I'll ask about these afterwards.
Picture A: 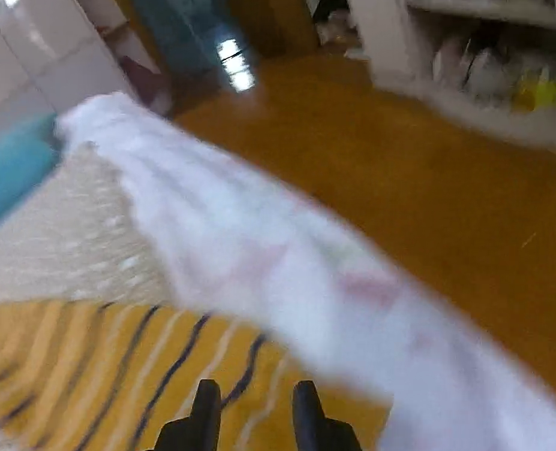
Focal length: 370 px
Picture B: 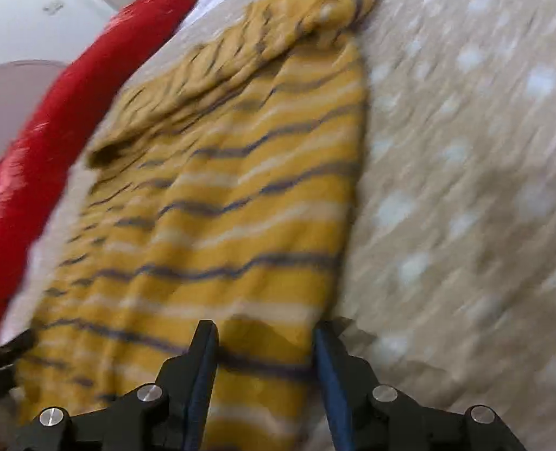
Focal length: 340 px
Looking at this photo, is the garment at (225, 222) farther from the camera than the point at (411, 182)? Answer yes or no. Yes.
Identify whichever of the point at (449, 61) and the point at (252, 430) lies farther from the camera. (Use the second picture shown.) The point at (449, 61) is the farther one.
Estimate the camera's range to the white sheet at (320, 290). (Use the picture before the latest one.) Looks like 8.6 inches.
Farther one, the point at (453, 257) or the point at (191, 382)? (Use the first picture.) The point at (453, 257).
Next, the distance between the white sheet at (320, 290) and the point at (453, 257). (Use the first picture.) It's about 27.3 inches.
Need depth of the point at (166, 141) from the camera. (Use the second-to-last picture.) Roughly 18.1 inches from the viewpoint.
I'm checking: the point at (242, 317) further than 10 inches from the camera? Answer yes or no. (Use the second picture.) No.
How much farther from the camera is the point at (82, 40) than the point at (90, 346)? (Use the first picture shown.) 59.5 inches farther.
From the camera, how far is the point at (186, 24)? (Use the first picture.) That's 111.6 inches.
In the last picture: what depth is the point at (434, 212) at Maybe 4.4 inches.
